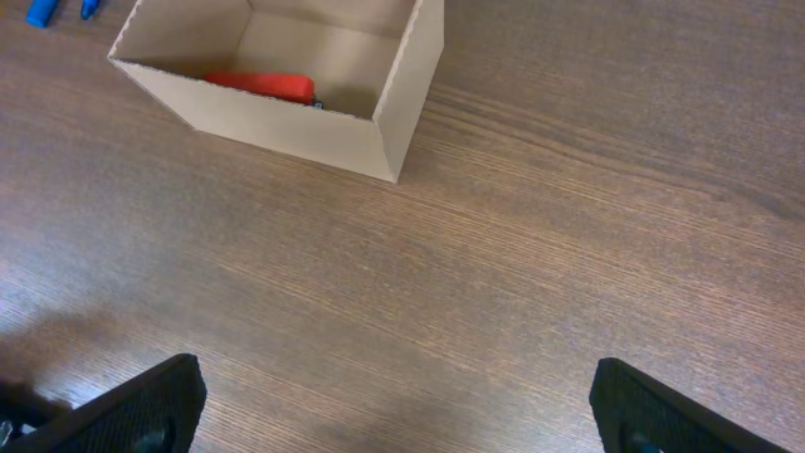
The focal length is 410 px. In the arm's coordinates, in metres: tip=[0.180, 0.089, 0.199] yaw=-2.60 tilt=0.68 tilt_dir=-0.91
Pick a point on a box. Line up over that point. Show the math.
Box: pixel (365, 44)
Where the gripper would land: (428, 344)
Error right in the picture ≈ -0.053 m
Error up in the picture ≈ 0.259 m
Picture right, in the arm's axes = (cos(yaw), sin(yaw)) = (cos(-2.60), sin(-2.60)) = (-0.857, -0.516)
Picture up, in the arm's axes = (-sin(yaw), cos(yaw)) = (0.516, -0.857)
Move = error right * picture right + error up * picture up = -0.053 * (-0.857, -0.516) + 0.259 * (0.516, -0.857) = (0.179, -0.195) m
Target = tip + move = (0.180, 0.089) + (0.179, -0.195) = (0.359, -0.106) m
Distance to move = sqrt(0.179^2 + (-0.195)^2) = 0.265 m
Lined up to begin with (within 0.02 m)? 0.265 >= 0.02, so no
